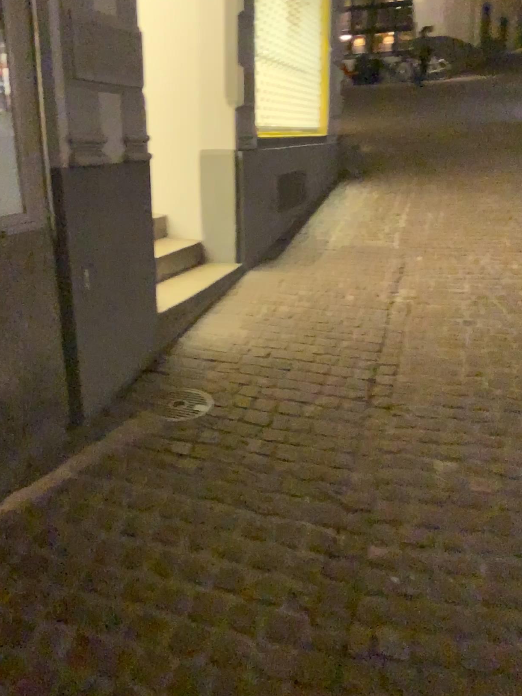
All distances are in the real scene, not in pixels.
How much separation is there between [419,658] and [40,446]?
4.67 ft

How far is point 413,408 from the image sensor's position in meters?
2.86

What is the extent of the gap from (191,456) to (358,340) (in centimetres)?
132

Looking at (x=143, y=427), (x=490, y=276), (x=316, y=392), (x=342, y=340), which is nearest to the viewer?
(x=143, y=427)

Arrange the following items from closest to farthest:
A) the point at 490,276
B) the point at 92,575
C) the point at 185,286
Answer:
1. the point at 92,575
2. the point at 185,286
3. the point at 490,276

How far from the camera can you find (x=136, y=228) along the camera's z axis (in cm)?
299

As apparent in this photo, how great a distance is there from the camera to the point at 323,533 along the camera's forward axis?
214 cm

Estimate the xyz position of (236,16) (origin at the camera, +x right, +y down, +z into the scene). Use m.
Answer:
(-0.15, -2.03, 4.12)

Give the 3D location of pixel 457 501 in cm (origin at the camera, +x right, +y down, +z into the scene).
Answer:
(65, 51, 228)

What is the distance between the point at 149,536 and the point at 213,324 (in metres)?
1.75

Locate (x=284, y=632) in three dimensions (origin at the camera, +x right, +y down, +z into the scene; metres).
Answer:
(0.06, 0.74, 1.78)

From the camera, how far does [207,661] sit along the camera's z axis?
1.68 metres

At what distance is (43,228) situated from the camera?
2.34 meters

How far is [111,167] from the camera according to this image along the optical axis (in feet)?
8.85

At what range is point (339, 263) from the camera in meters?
4.69

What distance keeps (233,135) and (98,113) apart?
1.91 meters

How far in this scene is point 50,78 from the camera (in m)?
2.26

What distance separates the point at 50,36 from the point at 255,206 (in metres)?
2.53

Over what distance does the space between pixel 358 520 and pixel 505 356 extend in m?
1.47

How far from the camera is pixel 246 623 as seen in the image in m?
1.80

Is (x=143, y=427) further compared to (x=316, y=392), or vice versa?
(x=316, y=392)

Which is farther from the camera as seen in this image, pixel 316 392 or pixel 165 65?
pixel 165 65

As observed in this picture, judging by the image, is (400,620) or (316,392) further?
(316,392)
